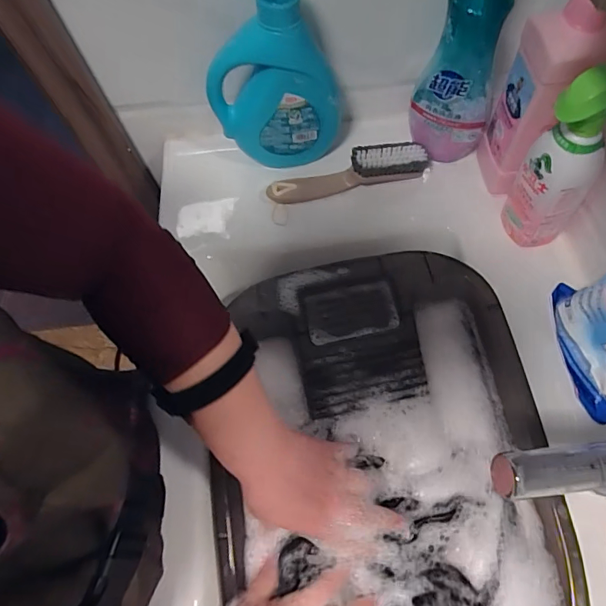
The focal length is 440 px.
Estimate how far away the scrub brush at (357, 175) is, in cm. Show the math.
Edges: (265, 192), (429, 156)
Real size parallel to the image plane: about 22.1 cm
Size in the image = sqrt((429 - 265)^2 + (192 - 156)^2) = 168 px
Distance = focal length * real size / size in the image = 440 * 22.1 / 168 = 57.9 cm
